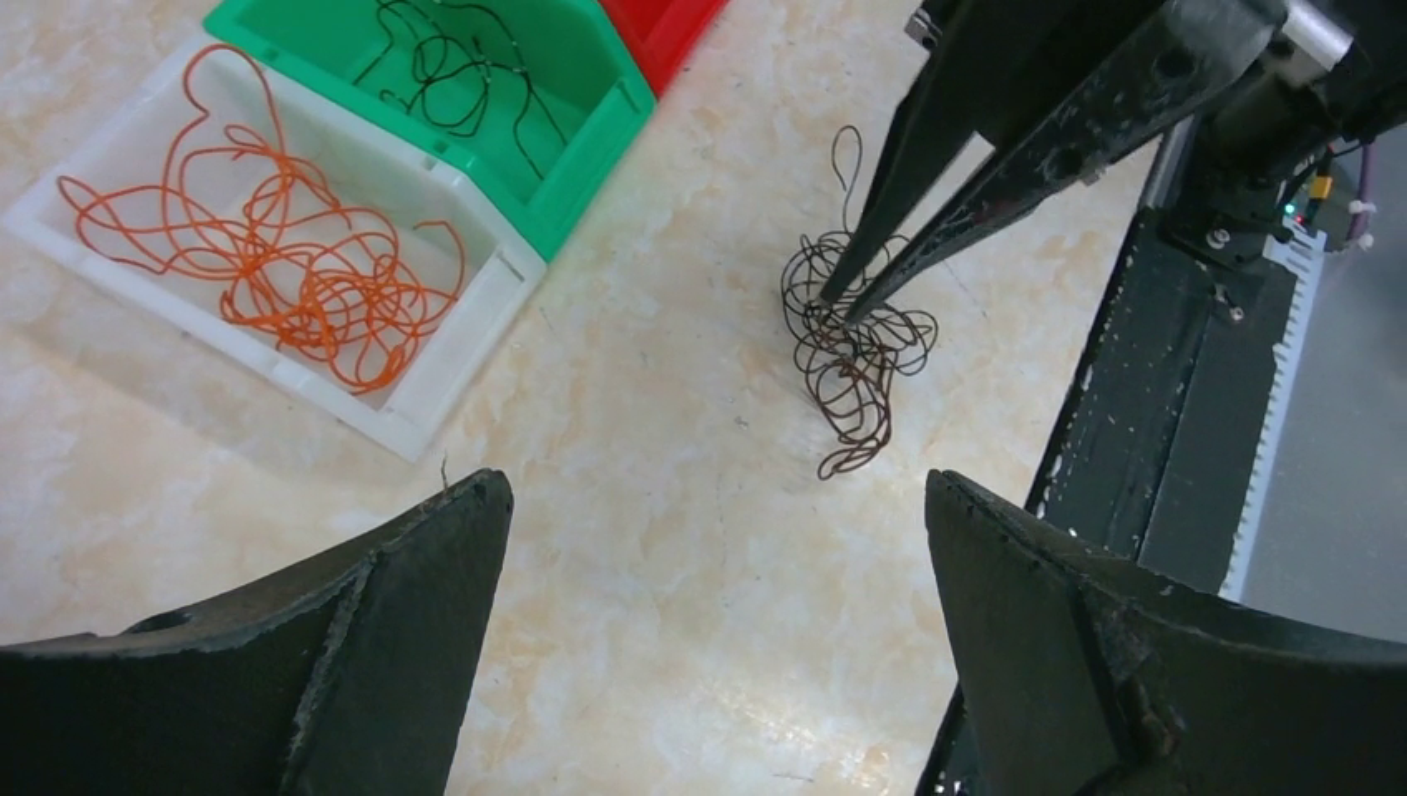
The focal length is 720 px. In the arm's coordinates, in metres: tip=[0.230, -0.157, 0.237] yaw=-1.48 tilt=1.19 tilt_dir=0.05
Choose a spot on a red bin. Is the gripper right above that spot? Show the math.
Red bin: pixel (661, 32)
Spot straight below the gripper: (673, 576)
Gap right in the image ≈ -0.015 m
Gap up in the image ≈ 0.294 m
Image right, in the arm's axes = (cos(yaw), sin(yaw)) = (cos(-1.48), sin(-1.48)) = (0.091, -0.996)
Image up, in the arm's axes = (-sin(yaw), cos(yaw)) = (0.996, 0.091)
Move = gap right × image right + gap up × image up = -0.015 × (0.091, -0.996) + 0.294 × (0.996, 0.091) = (0.291, 0.042) m
Goal = tip + move = (0.230, -0.157) + (0.291, 0.042) = (0.521, -0.115) m
Distance to move = √(0.291² + 0.042²) = 0.294 m
Lined up (within 0.02 m)? 0.294 ≥ 0.02, so no
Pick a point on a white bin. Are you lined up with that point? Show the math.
White bin: pixel (389, 178)
Spot straight below the gripper: (673, 576)
Gap right in the image ≈ -0.142 m
Gap up in the image ≈ 0.179 m
Image right, in the arm's axes = (cos(yaw), sin(yaw)) = (cos(-1.48), sin(-1.48)) = (0.091, -0.996)
Image up, in the arm's axes = (-sin(yaw), cos(yaw)) = (0.996, 0.091)
Move = gap right × image right + gap up × image up = -0.142 × (0.091, -0.996) + 0.179 × (0.996, 0.091) = (0.165, 0.158) m
Goal = tip + move = (0.230, -0.157) + (0.165, 0.158) = (0.395, 0.001) m
Distance to move = √(0.165² + 0.158²) = 0.228 m
Lined up (within 0.02 m)? 0.228 ≥ 0.02, so no
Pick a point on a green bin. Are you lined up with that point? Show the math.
Green bin: pixel (500, 82)
Spot straight below the gripper: (673, 576)
Gap right in the image ≈ -0.110 m
Gap up in the image ≈ 0.283 m
Image right, in the arm's axes = (cos(yaw), sin(yaw)) = (cos(-1.48), sin(-1.48)) = (0.091, -0.996)
Image up, in the arm's axes = (-sin(yaw), cos(yaw)) = (0.996, 0.091)
Move = gap right × image right + gap up × image up = -0.110 × (0.091, -0.996) + 0.283 × (0.996, 0.091) = (0.272, 0.135) m
Goal = tip + move = (0.230, -0.157) + (0.272, 0.135) = (0.502, -0.022) m
Distance to move = √(0.272² + 0.135²) = 0.304 m
Lined up (within 0.02 m)? 0.304 ≥ 0.02, so no
